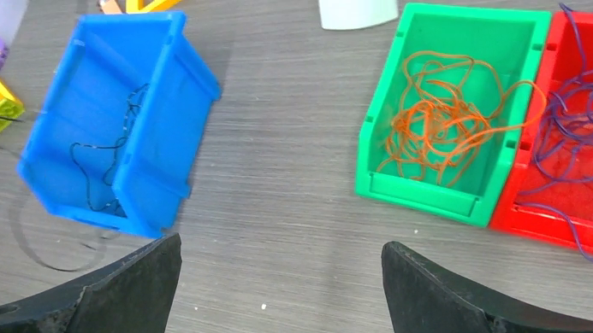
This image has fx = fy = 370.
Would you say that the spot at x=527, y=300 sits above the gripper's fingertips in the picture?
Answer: No.
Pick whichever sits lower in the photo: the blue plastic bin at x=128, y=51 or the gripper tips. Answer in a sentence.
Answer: The gripper tips are lower in the photo.
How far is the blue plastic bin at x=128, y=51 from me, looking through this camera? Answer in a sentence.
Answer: I'd estimate 0.472 meters.
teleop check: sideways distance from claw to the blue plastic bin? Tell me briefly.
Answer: 0.200 meters to the left, roughly.
